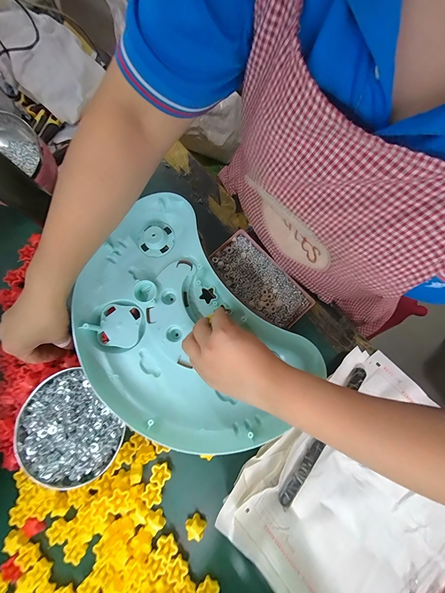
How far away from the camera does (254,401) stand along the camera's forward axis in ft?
0.828

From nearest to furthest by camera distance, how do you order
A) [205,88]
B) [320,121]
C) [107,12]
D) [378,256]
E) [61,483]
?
1. [320,121]
2. [378,256]
3. [205,88]
4. [61,483]
5. [107,12]

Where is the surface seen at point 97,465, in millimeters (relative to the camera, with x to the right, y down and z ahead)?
(-154, 208, 311)

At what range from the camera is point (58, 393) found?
323mm

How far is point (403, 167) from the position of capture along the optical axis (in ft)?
0.494

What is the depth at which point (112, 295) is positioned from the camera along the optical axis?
34.9 cm

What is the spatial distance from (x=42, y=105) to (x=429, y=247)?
0.630 metres

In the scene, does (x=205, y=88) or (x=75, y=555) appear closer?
(x=205, y=88)

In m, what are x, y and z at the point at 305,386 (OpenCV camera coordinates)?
(0.079, 0.086, 0.241)

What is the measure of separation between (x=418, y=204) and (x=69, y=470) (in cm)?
43.7

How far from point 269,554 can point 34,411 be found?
343mm

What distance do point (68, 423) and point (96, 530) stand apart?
0.142 meters

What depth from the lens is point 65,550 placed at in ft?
1.050

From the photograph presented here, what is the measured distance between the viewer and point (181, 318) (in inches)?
13.26

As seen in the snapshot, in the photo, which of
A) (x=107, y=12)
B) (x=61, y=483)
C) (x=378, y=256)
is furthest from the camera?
(x=107, y=12)

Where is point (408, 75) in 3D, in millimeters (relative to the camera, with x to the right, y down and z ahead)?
(108, -128, 147)

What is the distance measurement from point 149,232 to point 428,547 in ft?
1.726

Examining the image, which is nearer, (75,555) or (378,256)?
(378,256)

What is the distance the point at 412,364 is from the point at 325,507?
95.7 cm

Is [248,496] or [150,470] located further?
[150,470]

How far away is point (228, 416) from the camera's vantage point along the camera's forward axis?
310 mm

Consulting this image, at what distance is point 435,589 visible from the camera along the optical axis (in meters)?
0.295

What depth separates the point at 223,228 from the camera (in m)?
0.422
